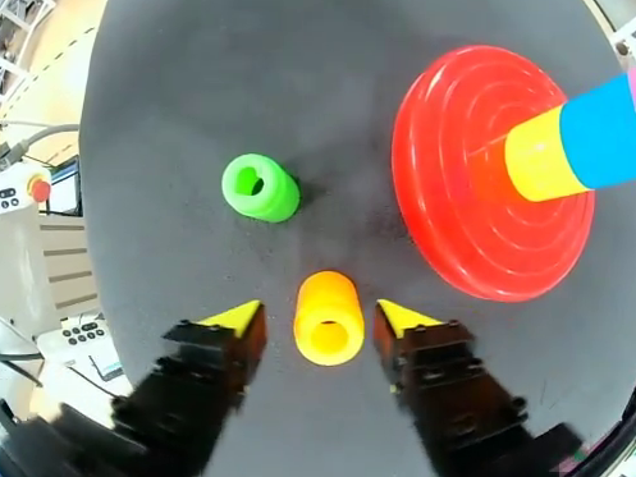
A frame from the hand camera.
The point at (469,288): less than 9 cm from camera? No
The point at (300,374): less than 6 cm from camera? No
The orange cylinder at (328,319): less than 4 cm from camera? No
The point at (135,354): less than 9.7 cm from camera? No
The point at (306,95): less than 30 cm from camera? Yes
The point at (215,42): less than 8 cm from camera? No
